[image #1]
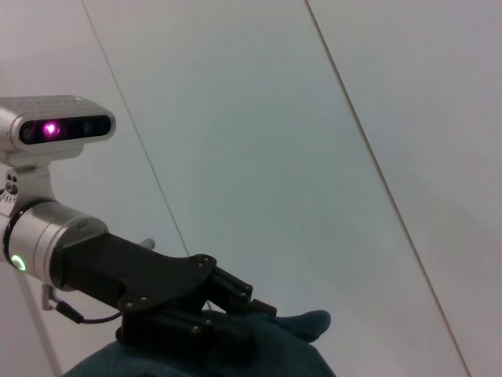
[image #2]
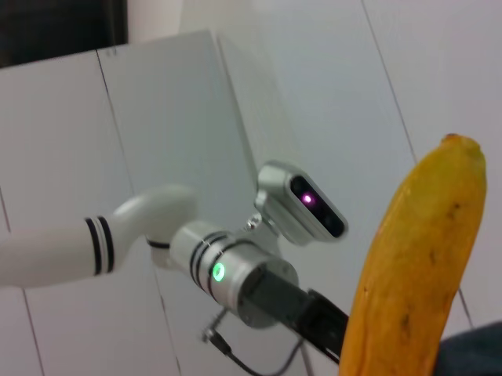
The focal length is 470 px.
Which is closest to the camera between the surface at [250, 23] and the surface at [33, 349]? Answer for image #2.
the surface at [250, 23]
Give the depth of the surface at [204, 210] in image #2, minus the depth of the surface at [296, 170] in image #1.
32.7 in
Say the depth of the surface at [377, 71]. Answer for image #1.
roughly 18.9 in
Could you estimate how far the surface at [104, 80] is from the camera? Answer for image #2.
roughly 55.5 in
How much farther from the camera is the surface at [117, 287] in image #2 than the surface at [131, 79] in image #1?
25.4 in
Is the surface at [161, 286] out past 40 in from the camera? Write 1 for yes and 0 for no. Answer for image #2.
1
